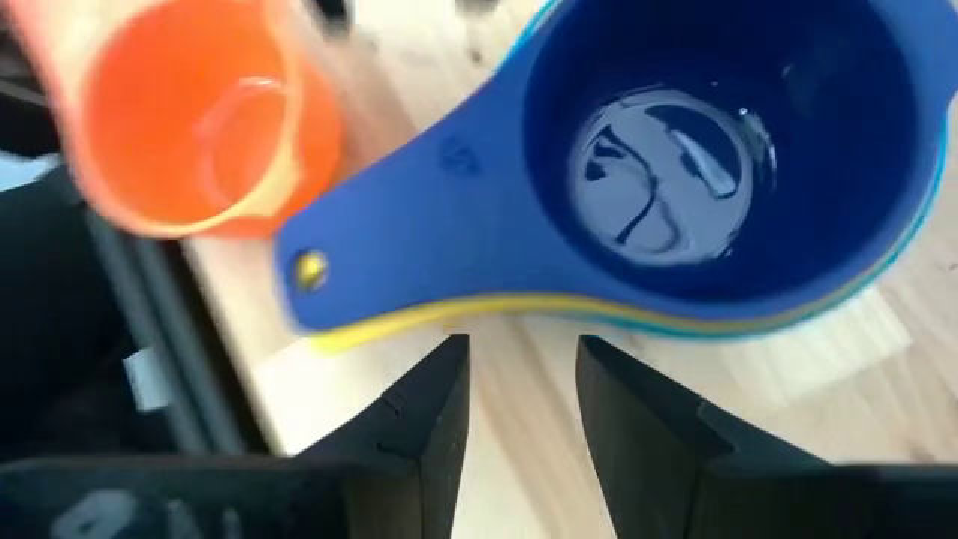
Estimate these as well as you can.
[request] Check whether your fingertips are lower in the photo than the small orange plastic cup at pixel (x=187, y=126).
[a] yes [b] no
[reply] [a]
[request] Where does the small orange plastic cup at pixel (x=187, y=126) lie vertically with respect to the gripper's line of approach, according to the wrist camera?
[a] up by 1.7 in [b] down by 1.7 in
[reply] [a]
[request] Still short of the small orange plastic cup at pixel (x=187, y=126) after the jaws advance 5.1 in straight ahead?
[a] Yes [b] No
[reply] [b]
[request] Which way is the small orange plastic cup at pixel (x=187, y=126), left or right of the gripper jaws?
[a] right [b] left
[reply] [b]
